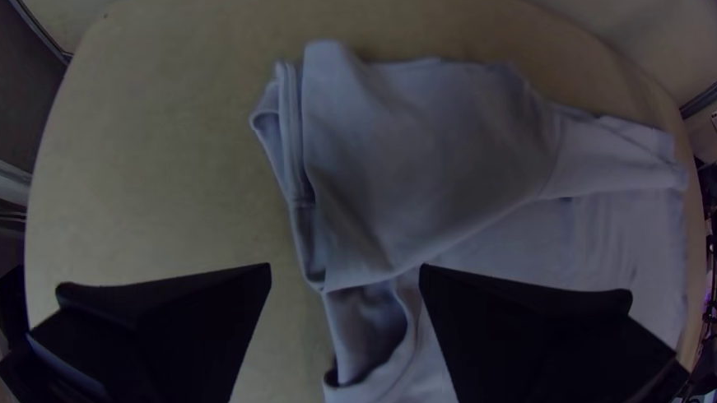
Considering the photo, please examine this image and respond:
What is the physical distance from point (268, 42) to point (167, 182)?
130 mm

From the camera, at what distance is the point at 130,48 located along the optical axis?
0.18m

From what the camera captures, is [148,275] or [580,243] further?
[580,243]

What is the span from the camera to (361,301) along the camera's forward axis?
15.1 centimetres

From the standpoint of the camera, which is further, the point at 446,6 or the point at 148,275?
the point at 446,6

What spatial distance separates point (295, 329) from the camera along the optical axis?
14.9 centimetres

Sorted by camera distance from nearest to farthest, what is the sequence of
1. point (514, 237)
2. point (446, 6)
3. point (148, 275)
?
1. point (148, 275)
2. point (514, 237)
3. point (446, 6)

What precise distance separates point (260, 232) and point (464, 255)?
0.13m

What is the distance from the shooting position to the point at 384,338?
149 millimetres

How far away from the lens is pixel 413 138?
0.17 meters

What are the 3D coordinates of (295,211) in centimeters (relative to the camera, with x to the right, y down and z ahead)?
(-3.4, 0.6, 15.1)

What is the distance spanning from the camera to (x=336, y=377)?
0.14 meters

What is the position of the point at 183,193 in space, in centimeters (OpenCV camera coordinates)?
(-11.1, -0.5, 15.8)

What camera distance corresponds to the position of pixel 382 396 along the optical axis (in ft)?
0.46

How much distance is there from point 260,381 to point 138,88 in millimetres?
238

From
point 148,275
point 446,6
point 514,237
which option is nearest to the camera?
point 148,275

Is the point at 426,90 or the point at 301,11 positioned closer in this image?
the point at 426,90

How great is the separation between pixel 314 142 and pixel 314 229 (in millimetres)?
49

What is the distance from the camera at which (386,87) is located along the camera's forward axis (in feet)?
0.56

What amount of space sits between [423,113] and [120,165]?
0.22 meters

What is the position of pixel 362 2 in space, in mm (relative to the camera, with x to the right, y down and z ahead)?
(6, -184, 217)

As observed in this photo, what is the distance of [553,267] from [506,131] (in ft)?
0.36

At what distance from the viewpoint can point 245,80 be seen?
0.18 meters
